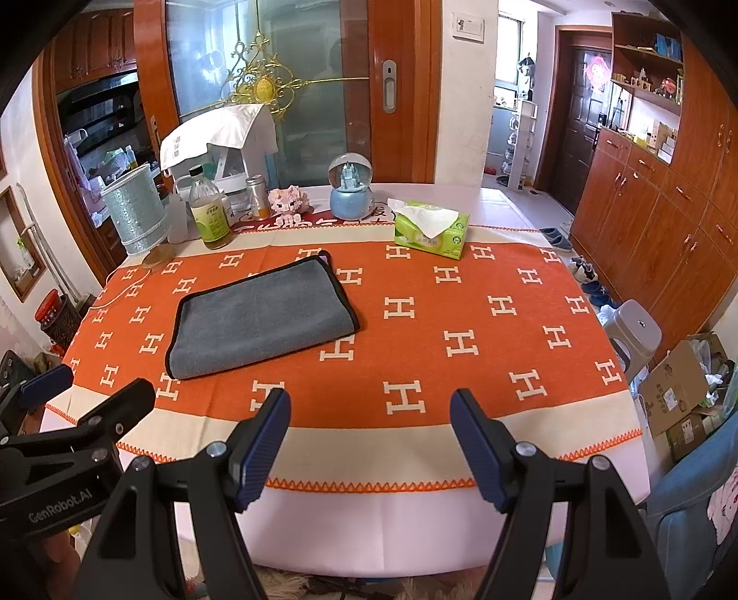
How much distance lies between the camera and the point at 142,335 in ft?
1.335

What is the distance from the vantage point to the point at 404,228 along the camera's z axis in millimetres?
508

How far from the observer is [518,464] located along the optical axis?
2.88 inches

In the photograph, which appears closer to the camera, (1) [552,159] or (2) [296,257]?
(2) [296,257]

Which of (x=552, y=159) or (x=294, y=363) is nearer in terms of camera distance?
(x=294, y=363)

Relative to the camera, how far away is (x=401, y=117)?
0.645 metres

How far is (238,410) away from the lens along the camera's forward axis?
32.4cm

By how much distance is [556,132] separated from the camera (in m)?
2.084

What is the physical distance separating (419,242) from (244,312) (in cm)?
33.7

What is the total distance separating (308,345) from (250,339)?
0.286ft

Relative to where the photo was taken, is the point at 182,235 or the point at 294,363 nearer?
the point at 294,363

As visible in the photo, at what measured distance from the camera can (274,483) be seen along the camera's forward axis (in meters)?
0.265

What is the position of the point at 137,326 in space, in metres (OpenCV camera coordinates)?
(-0.464, 0.019, 0.423)

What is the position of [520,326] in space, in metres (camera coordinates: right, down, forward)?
(0.240, 0.014, 0.404)

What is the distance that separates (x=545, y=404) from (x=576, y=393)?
0.064 metres

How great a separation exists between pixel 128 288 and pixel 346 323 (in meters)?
0.576

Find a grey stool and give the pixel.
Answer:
(634, 333)

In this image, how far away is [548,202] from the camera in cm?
242.5
